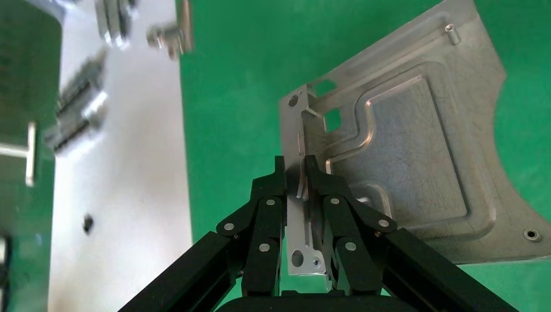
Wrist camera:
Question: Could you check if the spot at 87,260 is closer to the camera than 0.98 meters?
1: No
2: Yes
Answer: 2

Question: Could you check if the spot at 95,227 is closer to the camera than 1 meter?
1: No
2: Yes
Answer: 2

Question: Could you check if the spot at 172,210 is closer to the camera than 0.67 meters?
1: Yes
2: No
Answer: 1

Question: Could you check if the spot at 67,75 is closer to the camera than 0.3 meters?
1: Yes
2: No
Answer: 2

